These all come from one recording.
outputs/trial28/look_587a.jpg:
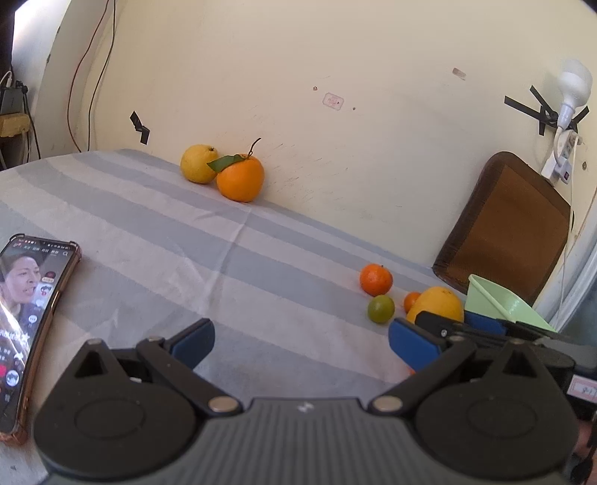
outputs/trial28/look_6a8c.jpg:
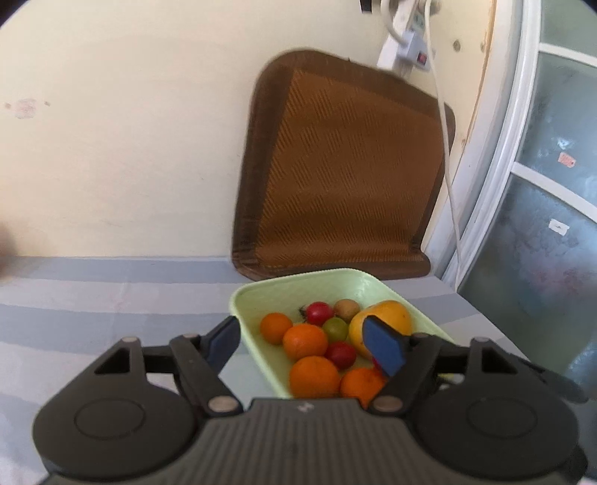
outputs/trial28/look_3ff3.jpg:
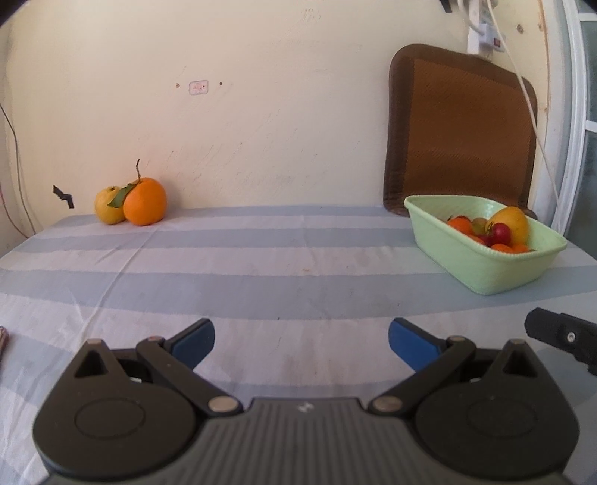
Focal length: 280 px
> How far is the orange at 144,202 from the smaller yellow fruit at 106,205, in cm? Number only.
8.3
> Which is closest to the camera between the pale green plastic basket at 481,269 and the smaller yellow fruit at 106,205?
pale green plastic basket
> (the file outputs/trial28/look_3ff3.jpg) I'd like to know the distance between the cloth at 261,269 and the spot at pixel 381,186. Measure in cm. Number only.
31.3
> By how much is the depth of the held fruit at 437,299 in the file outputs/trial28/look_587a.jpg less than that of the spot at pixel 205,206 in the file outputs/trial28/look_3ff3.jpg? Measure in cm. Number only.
25.2
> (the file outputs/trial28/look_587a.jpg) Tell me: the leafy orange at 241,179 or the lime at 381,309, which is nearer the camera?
lime
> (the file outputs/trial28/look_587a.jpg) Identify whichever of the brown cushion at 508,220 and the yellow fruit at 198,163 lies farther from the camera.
brown cushion
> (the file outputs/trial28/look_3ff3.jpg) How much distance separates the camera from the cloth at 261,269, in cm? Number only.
27.9
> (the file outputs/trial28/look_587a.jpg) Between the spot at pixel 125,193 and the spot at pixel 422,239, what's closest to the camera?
spot at pixel 125,193
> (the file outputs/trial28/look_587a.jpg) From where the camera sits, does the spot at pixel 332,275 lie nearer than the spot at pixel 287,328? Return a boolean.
False
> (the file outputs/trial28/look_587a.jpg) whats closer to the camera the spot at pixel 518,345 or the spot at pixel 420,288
spot at pixel 518,345
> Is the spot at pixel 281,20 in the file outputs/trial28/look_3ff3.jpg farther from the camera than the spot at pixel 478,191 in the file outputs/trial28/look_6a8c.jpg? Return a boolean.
False
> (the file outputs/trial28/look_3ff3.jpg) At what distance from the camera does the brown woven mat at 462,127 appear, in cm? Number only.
41.3
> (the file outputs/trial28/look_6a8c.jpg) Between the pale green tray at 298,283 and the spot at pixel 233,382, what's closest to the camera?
spot at pixel 233,382
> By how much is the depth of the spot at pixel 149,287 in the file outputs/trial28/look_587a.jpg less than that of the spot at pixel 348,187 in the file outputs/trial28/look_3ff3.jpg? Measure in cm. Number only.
30.0
